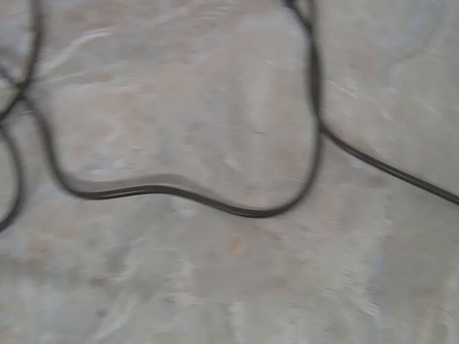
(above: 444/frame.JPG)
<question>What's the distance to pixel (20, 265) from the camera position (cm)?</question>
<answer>23.8cm</answer>
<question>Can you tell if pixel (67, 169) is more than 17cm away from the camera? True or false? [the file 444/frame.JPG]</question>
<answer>True</answer>
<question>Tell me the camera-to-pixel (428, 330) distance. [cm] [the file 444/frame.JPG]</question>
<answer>19.8cm</answer>
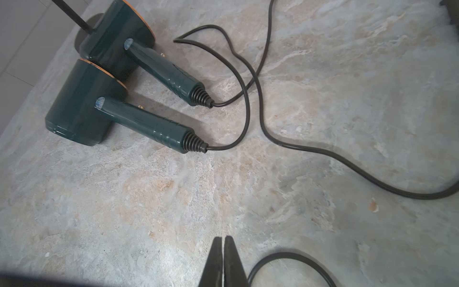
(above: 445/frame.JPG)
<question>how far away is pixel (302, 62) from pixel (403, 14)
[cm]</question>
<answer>11.2cm</answer>
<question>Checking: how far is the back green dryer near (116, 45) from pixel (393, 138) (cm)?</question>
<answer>39.6cm</answer>
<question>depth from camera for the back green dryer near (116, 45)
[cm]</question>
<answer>27.3cm</answer>
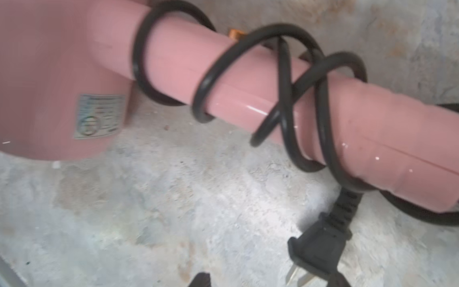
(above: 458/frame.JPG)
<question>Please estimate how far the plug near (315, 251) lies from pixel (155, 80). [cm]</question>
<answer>10.3cm</answer>
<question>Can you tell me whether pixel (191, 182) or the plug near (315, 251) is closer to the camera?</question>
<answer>The plug near (315, 251)</answer>
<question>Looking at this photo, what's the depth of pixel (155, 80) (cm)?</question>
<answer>12.1cm</answer>
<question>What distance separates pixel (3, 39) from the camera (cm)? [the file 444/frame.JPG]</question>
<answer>29.8cm</answer>
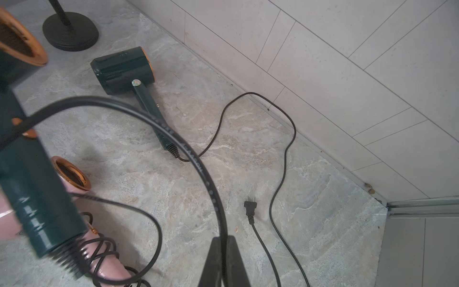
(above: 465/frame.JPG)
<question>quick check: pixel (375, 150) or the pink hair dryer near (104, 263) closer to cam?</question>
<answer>The pink hair dryer near (104, 263)</answer>
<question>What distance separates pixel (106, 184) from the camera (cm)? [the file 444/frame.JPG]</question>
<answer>25.0cm</answer>
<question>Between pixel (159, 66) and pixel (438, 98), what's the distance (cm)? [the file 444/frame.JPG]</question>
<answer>20.2cm</answer>
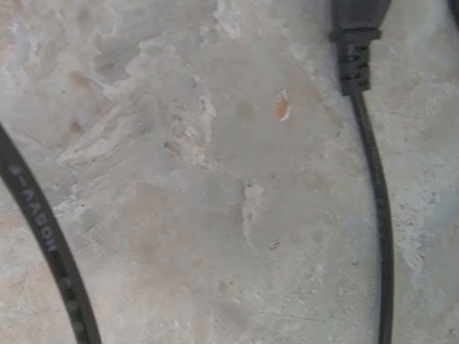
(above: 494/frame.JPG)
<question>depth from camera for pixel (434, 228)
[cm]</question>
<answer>23.3cm</answer>
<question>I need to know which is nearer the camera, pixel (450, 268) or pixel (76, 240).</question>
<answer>Pixel (76, 240)</answer>
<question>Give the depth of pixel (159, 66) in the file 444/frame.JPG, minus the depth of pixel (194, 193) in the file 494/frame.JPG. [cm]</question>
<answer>8.9cm</answer>
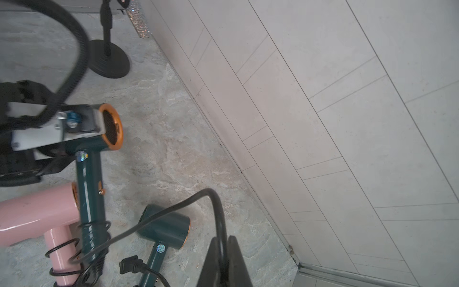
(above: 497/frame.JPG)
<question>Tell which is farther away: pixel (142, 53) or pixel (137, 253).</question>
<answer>Pixel (142, 53)</answer>
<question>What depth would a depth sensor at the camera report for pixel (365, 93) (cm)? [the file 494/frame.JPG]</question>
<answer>22.0cm</answer>
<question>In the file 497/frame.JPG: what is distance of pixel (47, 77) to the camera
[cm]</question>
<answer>40.2cm</answer>
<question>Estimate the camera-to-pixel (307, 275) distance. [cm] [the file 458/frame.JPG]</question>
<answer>15.3cm</answer>
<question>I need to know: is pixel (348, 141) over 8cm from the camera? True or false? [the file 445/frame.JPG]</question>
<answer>True</answer>
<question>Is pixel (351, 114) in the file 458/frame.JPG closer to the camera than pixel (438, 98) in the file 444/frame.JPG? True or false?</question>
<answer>True</answer>
